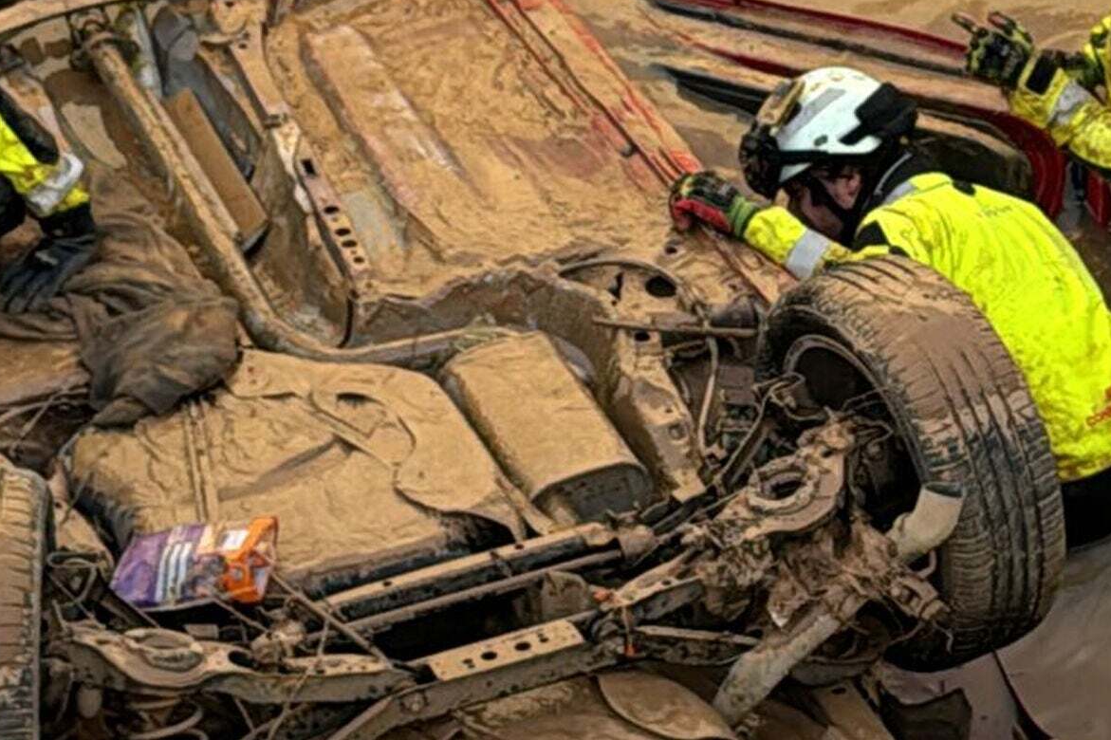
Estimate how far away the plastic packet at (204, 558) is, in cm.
462.5
